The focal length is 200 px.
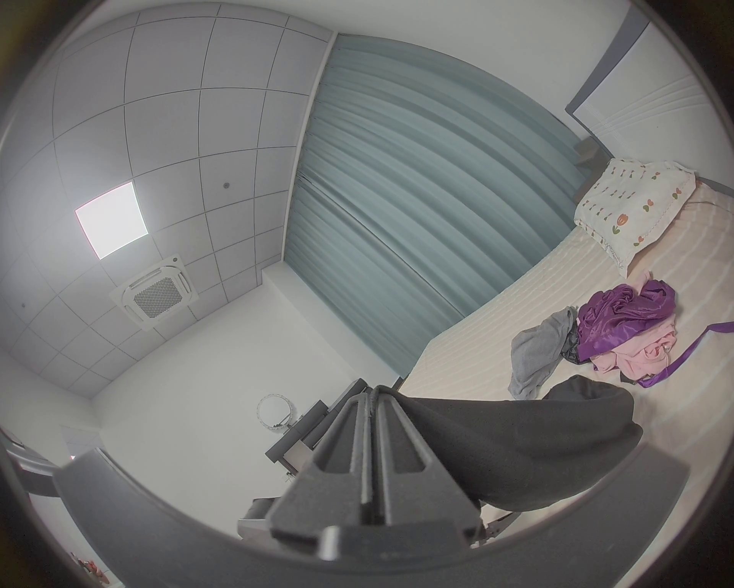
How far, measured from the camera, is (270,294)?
131.27 inches

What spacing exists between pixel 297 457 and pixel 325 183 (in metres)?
3.397

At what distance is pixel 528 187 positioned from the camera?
101.3 centimetres

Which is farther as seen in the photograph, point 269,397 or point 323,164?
point 269,397

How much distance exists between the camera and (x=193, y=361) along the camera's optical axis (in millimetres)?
2305

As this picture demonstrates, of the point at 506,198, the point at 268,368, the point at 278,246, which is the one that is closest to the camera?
the point at 506,198

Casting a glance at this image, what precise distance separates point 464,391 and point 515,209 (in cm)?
126.8

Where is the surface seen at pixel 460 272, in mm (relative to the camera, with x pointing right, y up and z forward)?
(832, 194, 1642)

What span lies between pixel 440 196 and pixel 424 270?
2.267 feet

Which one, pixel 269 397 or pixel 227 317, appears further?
pixel 227 317

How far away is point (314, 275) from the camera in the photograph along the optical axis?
3.028m

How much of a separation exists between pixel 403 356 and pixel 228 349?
8.705ft

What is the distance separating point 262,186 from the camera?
6.538 feet

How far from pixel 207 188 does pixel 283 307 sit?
2193 millimetres

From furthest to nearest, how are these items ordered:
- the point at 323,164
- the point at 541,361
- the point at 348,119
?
the point at 323,164, the point at 348,119, the point at 541,361

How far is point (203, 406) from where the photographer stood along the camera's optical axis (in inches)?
81.24

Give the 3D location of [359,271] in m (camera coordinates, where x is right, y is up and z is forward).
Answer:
(-0.079, 0.280, 2.387)

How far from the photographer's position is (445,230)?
1.547m

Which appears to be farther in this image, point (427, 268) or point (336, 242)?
point (336, 242)

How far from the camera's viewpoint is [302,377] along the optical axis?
9.213ft

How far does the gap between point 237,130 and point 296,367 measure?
3.050 m

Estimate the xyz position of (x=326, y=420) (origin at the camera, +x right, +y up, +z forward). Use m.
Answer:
(-0.518, -1.619, 2.267)

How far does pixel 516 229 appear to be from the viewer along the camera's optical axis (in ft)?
3.927
